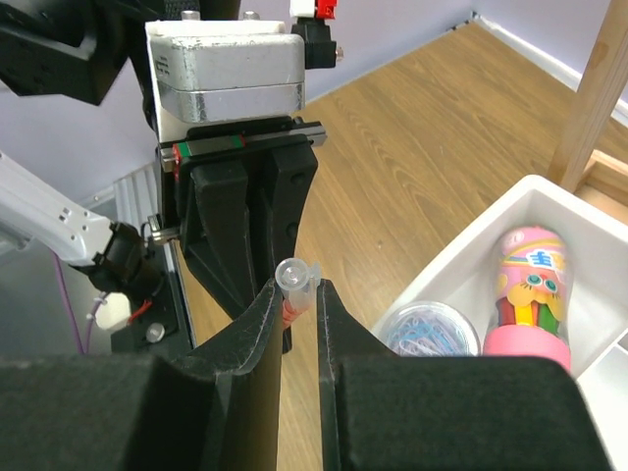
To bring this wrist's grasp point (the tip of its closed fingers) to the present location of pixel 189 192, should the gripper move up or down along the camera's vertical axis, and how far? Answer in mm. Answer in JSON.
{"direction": "up", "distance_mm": 39}

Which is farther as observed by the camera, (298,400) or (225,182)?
(298,400)

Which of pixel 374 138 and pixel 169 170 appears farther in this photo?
pixel 374 138

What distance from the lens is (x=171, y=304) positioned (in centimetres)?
59.5

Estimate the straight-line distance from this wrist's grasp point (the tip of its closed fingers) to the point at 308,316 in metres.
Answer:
0.396

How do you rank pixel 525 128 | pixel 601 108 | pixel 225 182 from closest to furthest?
pixel 225 182, pixel 601 108, pixel 525 128

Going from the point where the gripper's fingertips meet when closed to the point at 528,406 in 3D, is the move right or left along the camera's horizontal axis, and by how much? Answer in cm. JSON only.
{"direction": "right", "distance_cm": 2.3}

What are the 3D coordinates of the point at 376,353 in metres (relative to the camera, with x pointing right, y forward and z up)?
(0.012, 0.079, -0.024)

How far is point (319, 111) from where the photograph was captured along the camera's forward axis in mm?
749

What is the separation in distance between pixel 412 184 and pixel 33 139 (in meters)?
0.663

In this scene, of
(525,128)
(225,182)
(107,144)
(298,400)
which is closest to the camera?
(225,182)

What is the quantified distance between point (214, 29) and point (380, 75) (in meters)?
0.719

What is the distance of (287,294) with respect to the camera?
0.441 feet

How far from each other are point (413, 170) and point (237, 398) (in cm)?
59.6

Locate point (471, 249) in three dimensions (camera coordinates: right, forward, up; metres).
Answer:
(0.103, 0.255, -0.008)

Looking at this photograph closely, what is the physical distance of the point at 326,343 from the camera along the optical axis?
86 millimetres

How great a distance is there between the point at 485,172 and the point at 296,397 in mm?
422

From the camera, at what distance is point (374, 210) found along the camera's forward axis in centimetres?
59.7

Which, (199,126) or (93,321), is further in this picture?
(93,321)

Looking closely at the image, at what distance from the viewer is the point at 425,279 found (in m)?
0.248

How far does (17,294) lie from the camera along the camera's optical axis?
2.320 feet

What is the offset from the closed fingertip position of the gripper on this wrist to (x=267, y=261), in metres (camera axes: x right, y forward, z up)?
(-0.020, 0.053, 0.007)

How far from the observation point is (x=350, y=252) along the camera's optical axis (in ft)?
1.867

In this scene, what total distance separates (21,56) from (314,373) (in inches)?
16.75

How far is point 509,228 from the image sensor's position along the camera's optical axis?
0.267m

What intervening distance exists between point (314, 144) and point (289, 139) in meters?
0.023

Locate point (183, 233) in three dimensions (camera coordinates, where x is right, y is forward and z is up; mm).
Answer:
(-73, 211, 3)
